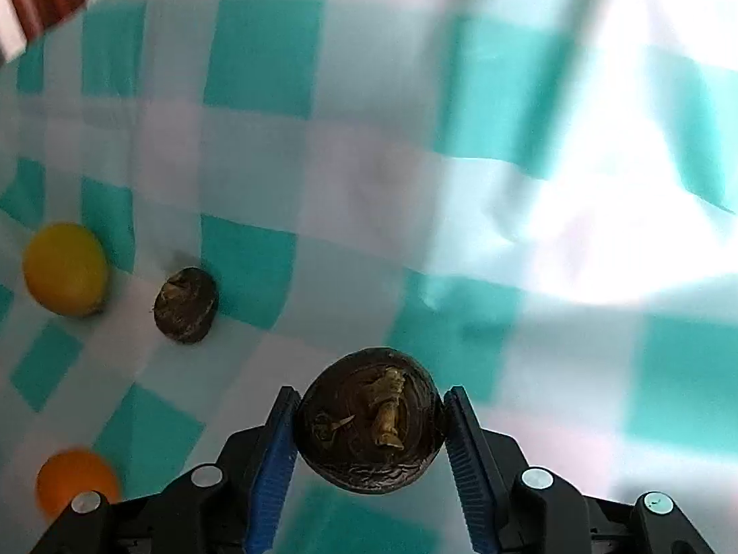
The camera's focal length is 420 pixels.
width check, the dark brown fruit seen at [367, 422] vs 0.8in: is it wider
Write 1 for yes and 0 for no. 1
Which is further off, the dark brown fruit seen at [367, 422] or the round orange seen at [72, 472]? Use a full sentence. Measured from the camera, the farther of the dark brown fruit seen at [367, 422] and the round orange seen at [72, 472] is the round orange.
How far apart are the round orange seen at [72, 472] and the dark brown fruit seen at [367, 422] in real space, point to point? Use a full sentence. From the round orange seen at [72, 472] to the dark brown fruit seen at [367, 422] it is 5.8in.
